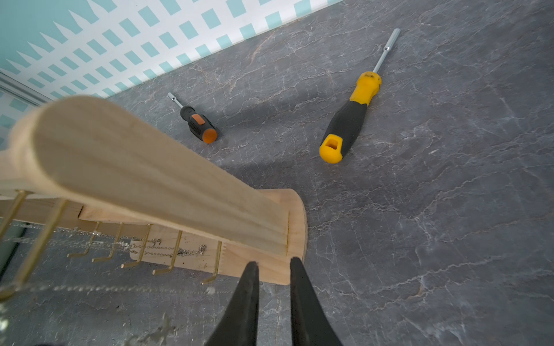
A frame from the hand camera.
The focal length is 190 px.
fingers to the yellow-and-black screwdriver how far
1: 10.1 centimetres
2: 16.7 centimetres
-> 2
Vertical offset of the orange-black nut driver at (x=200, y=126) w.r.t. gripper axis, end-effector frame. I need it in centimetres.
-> up 0.8 centimetres
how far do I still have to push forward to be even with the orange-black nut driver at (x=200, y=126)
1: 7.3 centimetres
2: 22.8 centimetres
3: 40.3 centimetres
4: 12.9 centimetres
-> 2
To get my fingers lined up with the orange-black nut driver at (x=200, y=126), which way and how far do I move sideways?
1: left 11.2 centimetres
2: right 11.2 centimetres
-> 1
